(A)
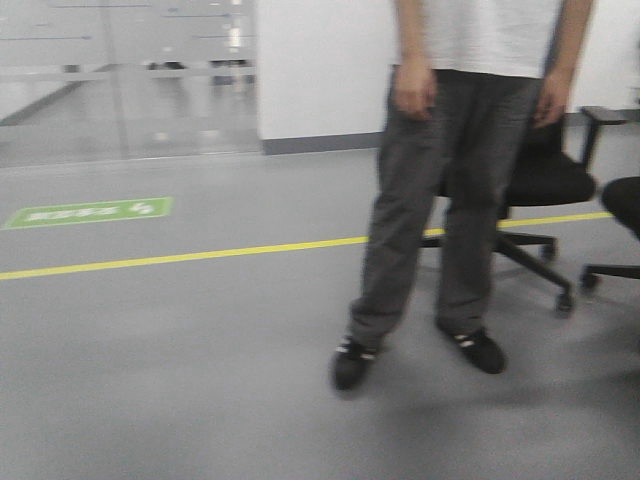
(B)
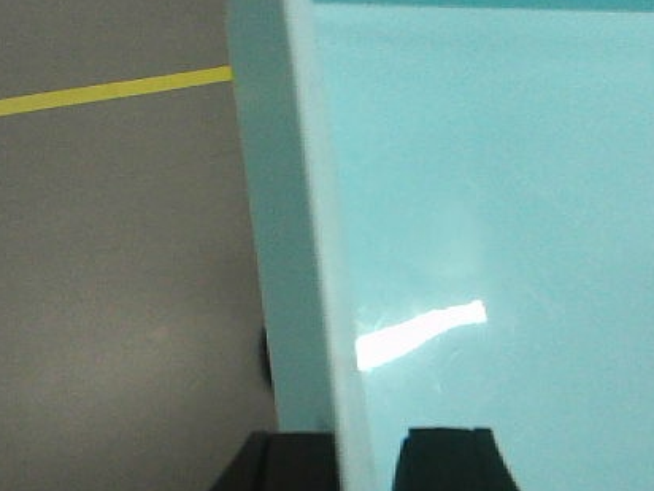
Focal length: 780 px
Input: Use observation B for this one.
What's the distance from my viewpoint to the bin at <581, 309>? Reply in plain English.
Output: That's 216 mm.
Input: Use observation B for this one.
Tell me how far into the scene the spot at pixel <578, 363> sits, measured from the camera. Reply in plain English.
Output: Roughly 211 mm.
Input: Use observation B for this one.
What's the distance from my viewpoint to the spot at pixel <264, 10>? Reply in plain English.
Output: The camera is 136 mm from the spot at pixel <264, 10>.
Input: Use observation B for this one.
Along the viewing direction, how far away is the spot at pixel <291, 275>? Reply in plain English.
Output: Around 133 mm.
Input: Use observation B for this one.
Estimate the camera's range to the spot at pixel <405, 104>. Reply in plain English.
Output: About 218 mm from the camera.
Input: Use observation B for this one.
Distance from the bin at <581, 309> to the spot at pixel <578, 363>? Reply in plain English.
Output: The distance is about 15 mm.
